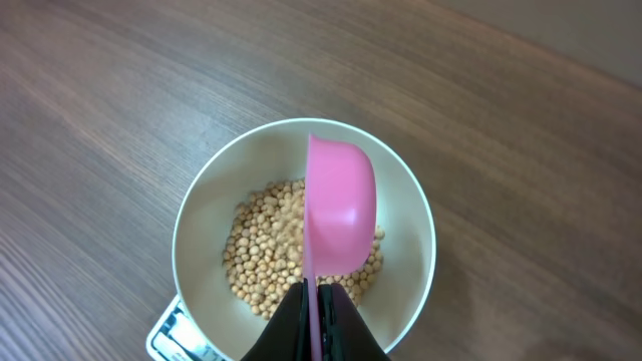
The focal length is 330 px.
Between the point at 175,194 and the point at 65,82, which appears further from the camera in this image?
the point at 65,82

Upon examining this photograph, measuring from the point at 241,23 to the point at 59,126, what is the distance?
245mm

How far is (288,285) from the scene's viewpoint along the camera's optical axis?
24.2cm

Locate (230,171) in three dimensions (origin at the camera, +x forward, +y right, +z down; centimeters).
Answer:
(24.3, -6.5, -0.6)

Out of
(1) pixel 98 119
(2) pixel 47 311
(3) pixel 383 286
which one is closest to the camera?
(3) pixel 383 286

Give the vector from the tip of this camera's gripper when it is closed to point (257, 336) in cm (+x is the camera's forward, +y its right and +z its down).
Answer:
(12.8, -4.1, 7.3)

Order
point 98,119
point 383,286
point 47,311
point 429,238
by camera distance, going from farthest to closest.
point 98,119 > point 47,311 > point 383,286 > point 429,238

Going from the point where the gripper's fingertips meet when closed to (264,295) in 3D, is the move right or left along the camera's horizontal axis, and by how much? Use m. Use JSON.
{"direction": "left", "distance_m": 0.040}

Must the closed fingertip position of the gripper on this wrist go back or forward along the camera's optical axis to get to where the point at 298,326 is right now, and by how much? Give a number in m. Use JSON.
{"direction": "back", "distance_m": 0.027}

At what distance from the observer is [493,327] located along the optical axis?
0.272 meters

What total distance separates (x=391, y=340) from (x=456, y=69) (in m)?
0.302

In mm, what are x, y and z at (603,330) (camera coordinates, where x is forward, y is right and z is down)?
(266, 236, 124)

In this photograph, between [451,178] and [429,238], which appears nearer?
[429,238]

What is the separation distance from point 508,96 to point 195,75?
1.158 ft

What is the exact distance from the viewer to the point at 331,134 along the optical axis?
238 mm

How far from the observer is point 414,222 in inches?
8.70

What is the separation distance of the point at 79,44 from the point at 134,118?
0.149 metres

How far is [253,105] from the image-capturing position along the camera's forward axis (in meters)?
0.363

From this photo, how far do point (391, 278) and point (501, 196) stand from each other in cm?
15.1

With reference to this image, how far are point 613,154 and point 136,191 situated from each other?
1.575 feet

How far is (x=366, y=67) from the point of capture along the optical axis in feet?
1.217

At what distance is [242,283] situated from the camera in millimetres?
244

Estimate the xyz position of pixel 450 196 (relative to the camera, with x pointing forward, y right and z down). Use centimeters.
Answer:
(31.3, 12.9, 1.5)

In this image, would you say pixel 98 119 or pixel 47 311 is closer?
pixel 47 311

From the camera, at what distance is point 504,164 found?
321mm

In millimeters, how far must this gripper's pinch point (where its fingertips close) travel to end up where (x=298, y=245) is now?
156

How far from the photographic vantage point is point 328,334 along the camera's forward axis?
0.070 m
